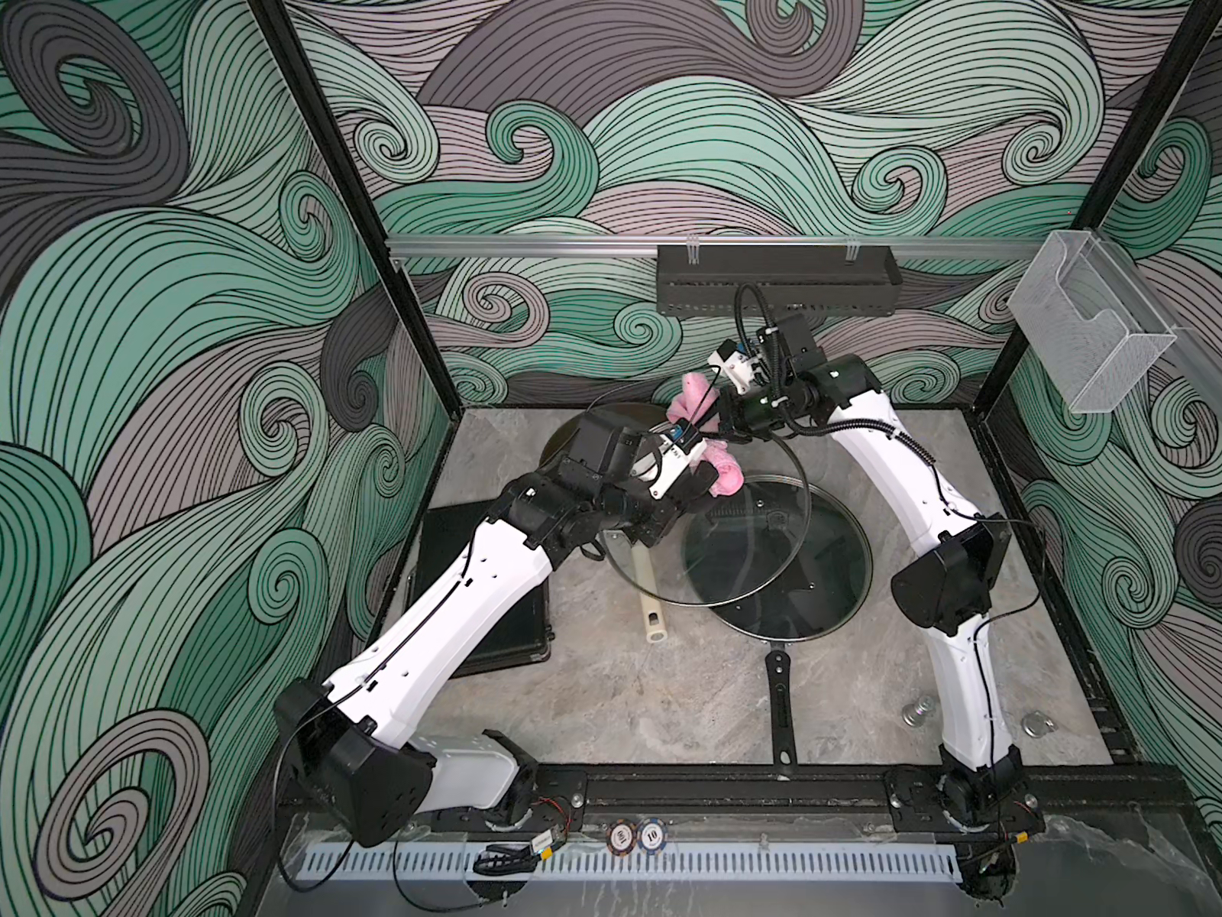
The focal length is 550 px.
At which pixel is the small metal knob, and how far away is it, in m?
(913, 714), 0.804 m
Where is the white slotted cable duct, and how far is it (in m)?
(315, 864), 0.711 m
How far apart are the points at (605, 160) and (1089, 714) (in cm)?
112.6
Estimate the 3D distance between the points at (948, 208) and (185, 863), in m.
1.356
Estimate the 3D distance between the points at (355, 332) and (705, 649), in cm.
78.2
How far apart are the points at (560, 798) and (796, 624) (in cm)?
44.5
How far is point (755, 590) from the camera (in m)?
0.709
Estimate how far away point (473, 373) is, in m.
1.215
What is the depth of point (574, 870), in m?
0.704
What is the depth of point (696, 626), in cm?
91.8
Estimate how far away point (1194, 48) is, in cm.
74.4
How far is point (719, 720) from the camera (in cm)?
82.2
